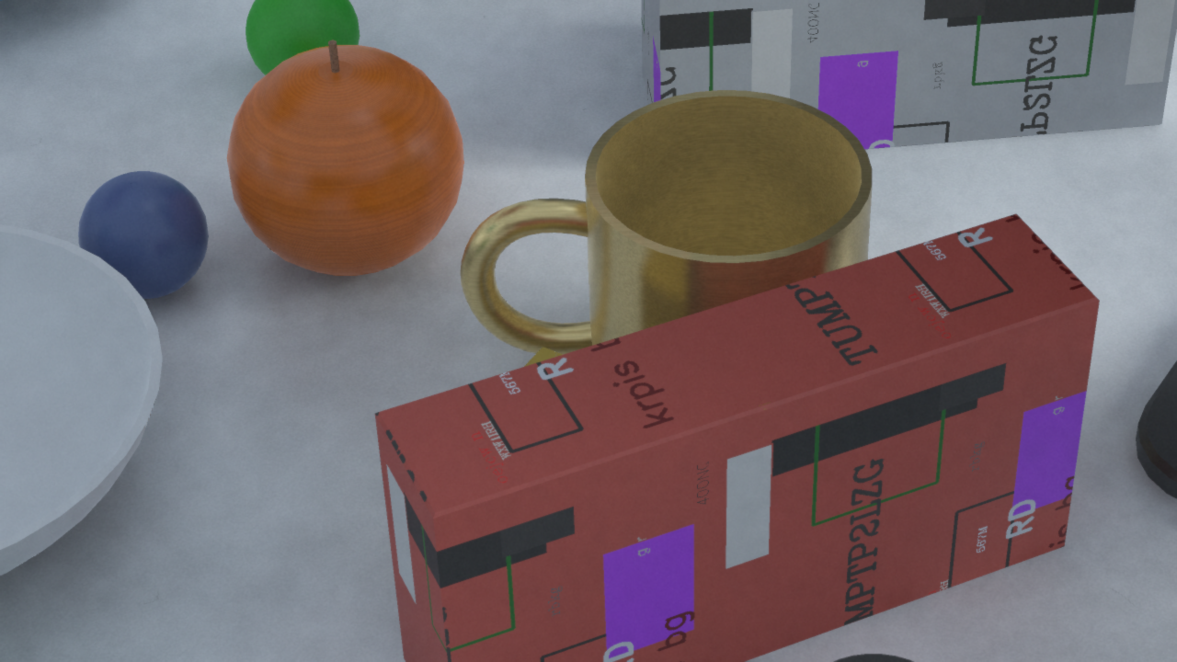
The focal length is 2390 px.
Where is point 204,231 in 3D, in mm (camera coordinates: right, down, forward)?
(-119, -31, 740)

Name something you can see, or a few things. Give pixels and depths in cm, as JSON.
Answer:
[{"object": "box", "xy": [748, 464], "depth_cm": 58.3}]

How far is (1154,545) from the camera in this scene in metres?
0.658

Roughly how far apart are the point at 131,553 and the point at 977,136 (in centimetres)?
31.7

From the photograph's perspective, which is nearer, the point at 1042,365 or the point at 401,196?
the point at 1042,365

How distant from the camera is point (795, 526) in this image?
1.983ft

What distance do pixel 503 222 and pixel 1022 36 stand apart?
206 mm

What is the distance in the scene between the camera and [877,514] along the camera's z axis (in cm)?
61.5

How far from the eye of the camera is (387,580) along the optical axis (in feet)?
2.154

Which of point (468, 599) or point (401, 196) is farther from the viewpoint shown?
point (401, 196)

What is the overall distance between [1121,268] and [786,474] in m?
0.205

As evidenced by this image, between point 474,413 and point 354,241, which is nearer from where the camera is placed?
point 474,413

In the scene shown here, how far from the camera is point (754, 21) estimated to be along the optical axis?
76.2 centimetres

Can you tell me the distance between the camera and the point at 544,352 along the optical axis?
0.653 m

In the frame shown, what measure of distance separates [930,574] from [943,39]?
20.9cm

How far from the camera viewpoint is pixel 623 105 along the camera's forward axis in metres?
0.824

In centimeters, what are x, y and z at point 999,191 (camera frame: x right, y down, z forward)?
(13.4, -4.5, 78.1)

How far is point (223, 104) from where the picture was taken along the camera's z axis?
2.727 feet
